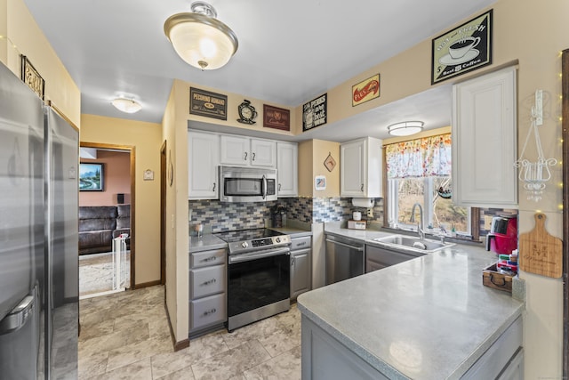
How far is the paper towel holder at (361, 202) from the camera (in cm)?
321.7
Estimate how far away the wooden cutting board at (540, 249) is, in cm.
110.1
